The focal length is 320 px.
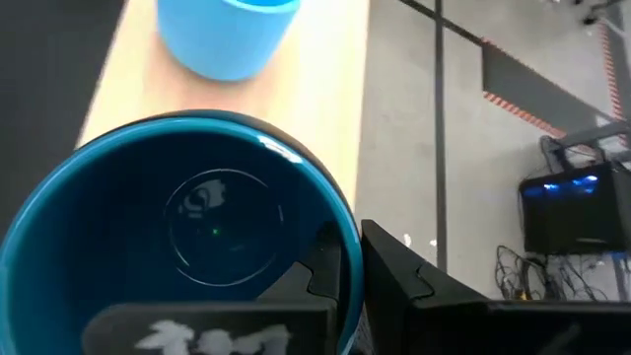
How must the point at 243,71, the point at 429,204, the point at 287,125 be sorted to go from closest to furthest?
the point at 243,71
the point at 287,125
the point at 429,204

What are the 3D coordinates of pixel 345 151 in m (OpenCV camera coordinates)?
(0.026, -0.025, 0.283)

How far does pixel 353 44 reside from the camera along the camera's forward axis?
31.5cm

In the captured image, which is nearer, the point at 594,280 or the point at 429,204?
the point at 429,204

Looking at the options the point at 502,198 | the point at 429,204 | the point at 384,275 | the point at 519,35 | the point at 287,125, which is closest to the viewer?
the point at 384,275

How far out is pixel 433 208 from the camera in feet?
5.43

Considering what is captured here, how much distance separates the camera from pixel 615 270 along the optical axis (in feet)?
6.82

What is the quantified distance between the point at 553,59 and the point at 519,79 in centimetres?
64.0

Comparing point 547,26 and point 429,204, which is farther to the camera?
point 547,26

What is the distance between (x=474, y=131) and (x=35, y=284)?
2.17m

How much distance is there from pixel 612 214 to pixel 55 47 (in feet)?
7.18

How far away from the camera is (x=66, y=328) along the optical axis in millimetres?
102

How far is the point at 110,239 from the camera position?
0.12 m

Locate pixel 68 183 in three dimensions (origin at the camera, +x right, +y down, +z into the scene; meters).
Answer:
(-0.070, 0.001, 0.089)

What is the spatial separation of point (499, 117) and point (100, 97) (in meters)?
2.37

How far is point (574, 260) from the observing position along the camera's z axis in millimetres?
1944

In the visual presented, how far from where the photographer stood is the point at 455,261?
163.8 cm

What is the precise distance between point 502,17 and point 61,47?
115.66 inches

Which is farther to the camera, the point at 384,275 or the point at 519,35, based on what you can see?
the point at 519,35

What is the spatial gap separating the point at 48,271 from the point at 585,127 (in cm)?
341.9

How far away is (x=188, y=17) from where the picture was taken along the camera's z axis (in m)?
0.17

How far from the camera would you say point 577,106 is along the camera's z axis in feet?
8.60

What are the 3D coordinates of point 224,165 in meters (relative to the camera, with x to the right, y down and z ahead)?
(-0.040, -0.006, 0.139)
